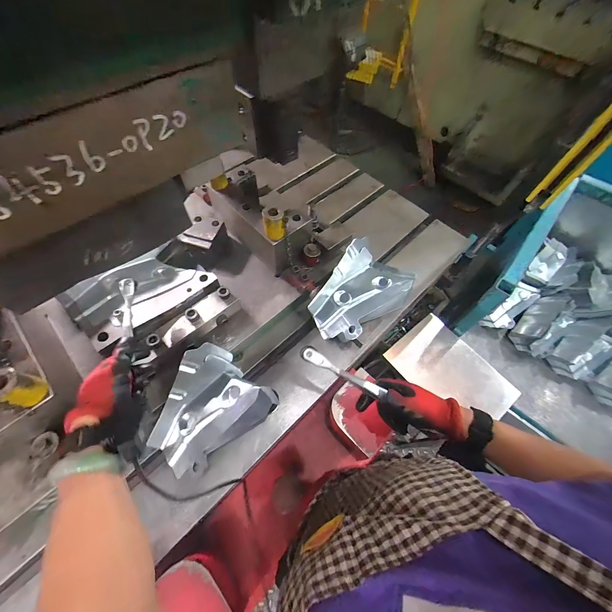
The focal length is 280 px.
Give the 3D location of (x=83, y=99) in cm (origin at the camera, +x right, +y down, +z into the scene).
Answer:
(-17.3, -16.1, 21.9)

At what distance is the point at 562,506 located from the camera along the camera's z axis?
200 millimetres

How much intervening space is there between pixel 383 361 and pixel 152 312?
24.58 inches

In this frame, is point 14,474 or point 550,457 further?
point 14,474

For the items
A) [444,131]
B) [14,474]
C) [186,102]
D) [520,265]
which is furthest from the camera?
[444,131]

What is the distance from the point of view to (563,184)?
63.3 cm

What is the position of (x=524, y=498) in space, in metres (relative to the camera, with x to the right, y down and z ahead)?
(0.167, 0.147, 0.214)

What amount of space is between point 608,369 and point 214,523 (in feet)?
4.234

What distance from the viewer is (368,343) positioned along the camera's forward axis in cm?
62.6

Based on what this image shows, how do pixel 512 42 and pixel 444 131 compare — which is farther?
pixel 444 131

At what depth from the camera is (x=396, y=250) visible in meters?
0.761

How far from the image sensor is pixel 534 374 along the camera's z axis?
1.019 m

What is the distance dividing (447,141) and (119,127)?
2741mm

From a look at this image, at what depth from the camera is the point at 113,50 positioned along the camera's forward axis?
0.700 feet

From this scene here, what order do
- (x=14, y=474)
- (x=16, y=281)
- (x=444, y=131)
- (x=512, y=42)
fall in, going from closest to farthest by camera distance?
(x=16, y=281) < (x=14, y=474) < (x=512, y=42) < (x=444, y=131)

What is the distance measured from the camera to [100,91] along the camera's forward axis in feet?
0.730

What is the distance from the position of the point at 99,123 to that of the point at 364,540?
1.315 feet

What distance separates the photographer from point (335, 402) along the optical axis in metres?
0.550

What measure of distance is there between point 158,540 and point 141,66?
24.16 inches

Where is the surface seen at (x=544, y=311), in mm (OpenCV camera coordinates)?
(903, 22, 1063)

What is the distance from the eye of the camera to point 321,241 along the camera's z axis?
25.39 inches

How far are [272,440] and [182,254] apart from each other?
1.501 ft
